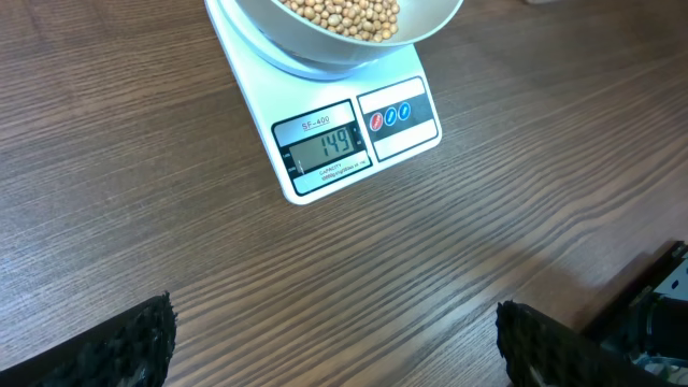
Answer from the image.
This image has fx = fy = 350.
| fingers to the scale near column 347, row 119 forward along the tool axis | 19.5 centimetres. |
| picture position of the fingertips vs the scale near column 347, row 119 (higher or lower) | Lower. |
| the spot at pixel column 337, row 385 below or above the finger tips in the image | Below. |
